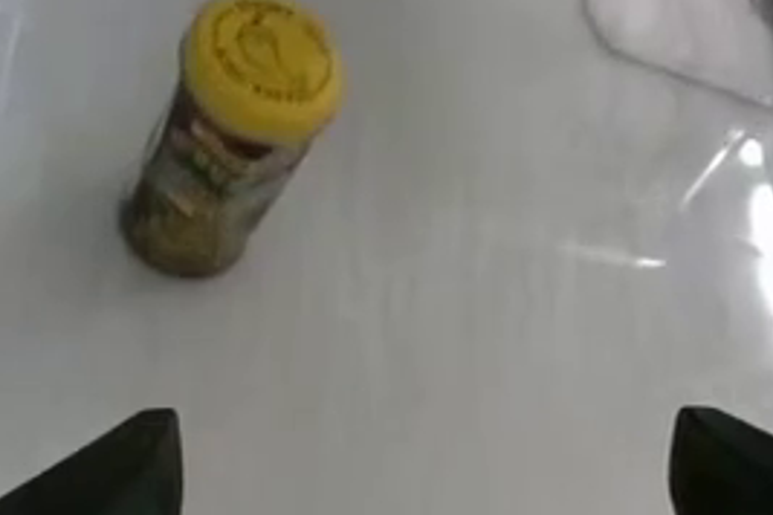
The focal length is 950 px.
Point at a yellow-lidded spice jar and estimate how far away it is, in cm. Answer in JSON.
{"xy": [253, 114], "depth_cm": 26.7}
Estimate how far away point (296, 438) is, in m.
0.35
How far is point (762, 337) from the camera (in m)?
0.47
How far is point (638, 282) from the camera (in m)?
0.46
